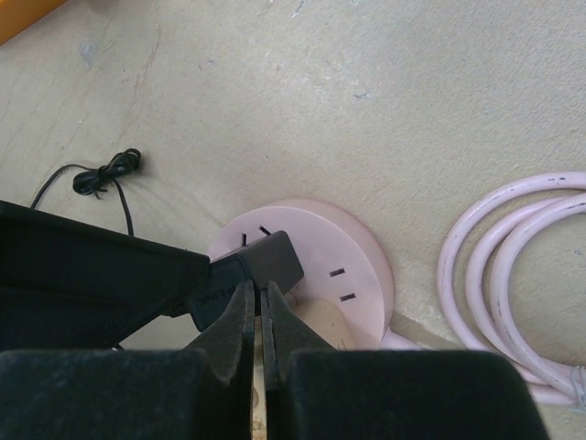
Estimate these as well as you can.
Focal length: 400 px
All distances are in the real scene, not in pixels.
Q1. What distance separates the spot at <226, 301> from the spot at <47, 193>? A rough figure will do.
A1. 9 inches.

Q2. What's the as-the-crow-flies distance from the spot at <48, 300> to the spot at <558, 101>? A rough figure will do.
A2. 8 inches.

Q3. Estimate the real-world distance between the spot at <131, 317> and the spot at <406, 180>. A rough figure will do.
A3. 5 inches.

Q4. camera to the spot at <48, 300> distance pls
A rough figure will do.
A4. 5 inches.

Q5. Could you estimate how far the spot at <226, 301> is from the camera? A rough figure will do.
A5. 6 inches.

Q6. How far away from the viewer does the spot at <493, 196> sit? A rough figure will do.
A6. 7 inches.

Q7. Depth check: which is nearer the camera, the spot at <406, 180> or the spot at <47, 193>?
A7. The spot at <406, 180>.

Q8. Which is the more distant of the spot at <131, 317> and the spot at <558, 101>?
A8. The spot at <558, 101>.

